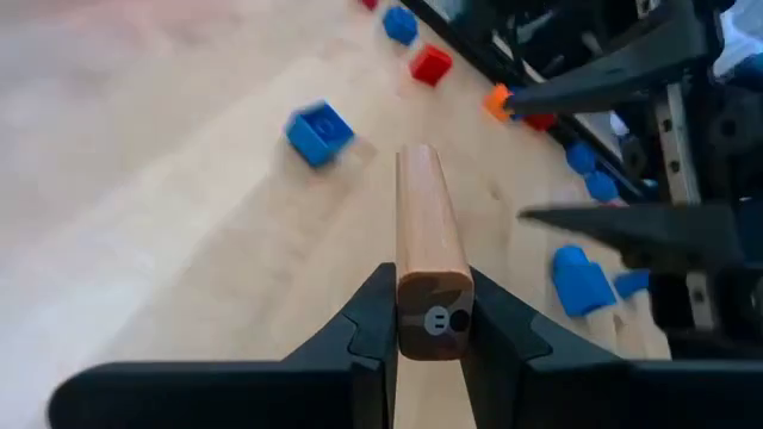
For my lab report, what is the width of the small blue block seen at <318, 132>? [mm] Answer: The width across the small blue block seen at <318, 132> works out to 36 mm.
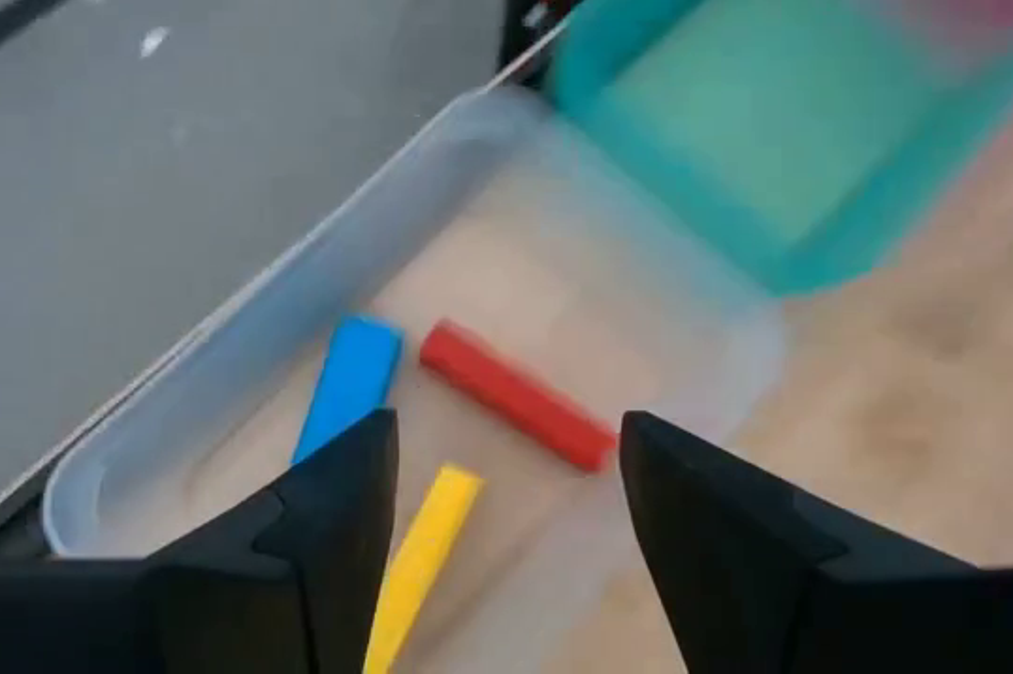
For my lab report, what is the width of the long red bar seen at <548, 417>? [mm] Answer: The width across the long red bar seen at <548, 417> works out to 19 mm.
